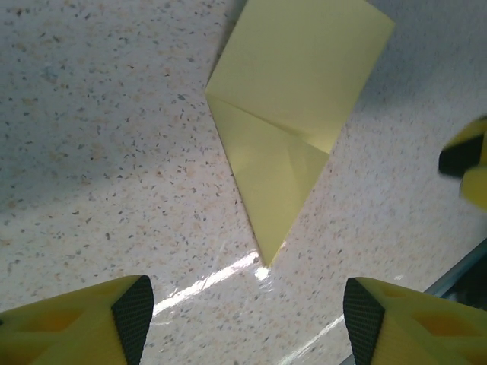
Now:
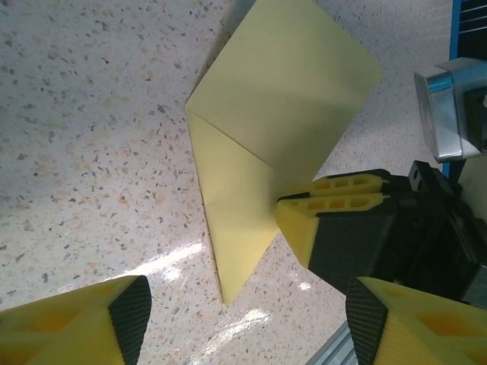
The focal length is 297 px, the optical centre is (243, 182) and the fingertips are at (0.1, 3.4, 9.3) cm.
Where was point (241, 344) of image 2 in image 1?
[291, 307]
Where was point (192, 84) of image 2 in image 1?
[207, 72]
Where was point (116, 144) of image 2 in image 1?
[148, 130]
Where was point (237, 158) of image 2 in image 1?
[258, 130]
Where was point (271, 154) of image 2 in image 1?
[290, 121]
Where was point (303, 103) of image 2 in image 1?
[316, 70]
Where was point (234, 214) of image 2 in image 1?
[262, 182]
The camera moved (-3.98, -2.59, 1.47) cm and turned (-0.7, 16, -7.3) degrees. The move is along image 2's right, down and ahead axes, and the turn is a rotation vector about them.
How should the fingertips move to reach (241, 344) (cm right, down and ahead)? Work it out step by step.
In image 1: (291, 307)
Lens distortion: small
With the camera's turn undone = (291, 307) rotated by (0.7, -16, 7.3) degrees = (192, 303)
Disparity in x = 192 - 241 = -49 px
Pixels from centre = 192 - 243 = -51 px
Depth = (focal length * move right - pixels from centre * move ahead) / disparity = (297 * (-3.98) - (-51) * 1.47) / (-49) = (-1182.06 - (-74.97)) / (-49) = -1107.09 / (-49) = 22.6 cm
Right of the camera: about -0.1 cm
Down from the camera: about 12.5 cm
Offset = (right, down, depth) - fingertips = (-0.1, 12.5, 22.6) - (0.1, 3.4, 9.3) = (-0.2, 9.1, 13.3) cm
Between the fingers? no
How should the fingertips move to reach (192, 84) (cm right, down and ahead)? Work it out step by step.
In image 1: (207, 72)
Lens distortion: small
With the camera's turn undone = (207, 72) rotated by (0.7, -16, 7.3) degrees = (134, 50)
Disparity in x = 134 - 192 = -58 px
Pixels from centre = 134 - 243 = -109 px
Depth = (focal length * move right - pixels from centre * move ahead) / disparity = (297 * (-3.98) - (-109) * 1.47) / (-58) = (-1182.06 - (-160.23)) / (-58) = -1021.83 / (-58) = 17.6 cm
Right of the camera = (x - centre x) * depth / focal length = (192 - 243) * 17.6 / 297 = -3.0 cm
Down from the camera = (y - centre y) * depth / focal length = (84 - 182) * 17.6 / 297 = -5.8 cm
Offset = (right, down, depth) - fingertips = (-3.0, -5.8, 17.6) - (0.1, 3.4, 9.3) = (-3.1, -9.2, 8.3) cm
Between the fingers? no
